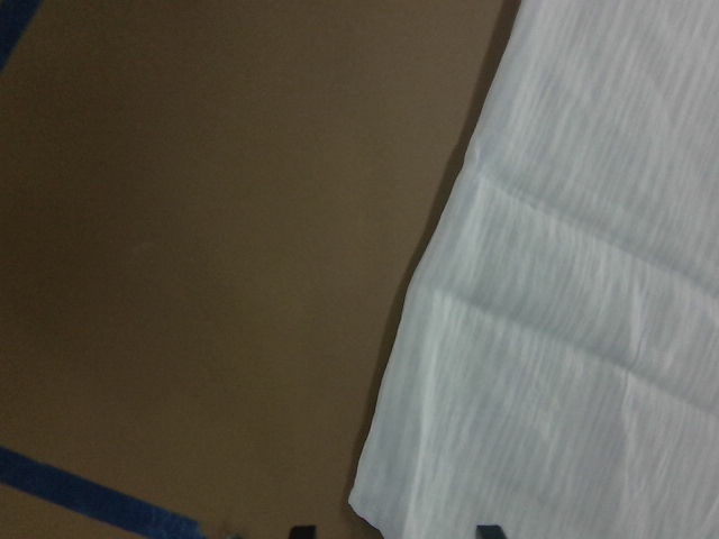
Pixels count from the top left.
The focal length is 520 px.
Looking from the camera, how much further away is the point at 653,198 than the point at 296,475?
(A) 1.3 inches
(B) 4.0 inches
(C) 2.3 inches

(A)

Looking from the camera, how much further away is the point at 603,183 than the point at 214,160?
(A) 1.3 inches
(B) 2.4 inches

(A)

How far is the point at 445,108 from where the picture was taken?
(A) 7.6 inches
(B) 4.4 inches

(A)

How far does the point at 308,463 lie from the point of view of this shot?
(A) 7.1 inches
(B) 4.8 inches

(A)

In this picture, how far from the camera is the point at 20,180?
(A) 3.8 inches
(B) 6.5 inches

(B)

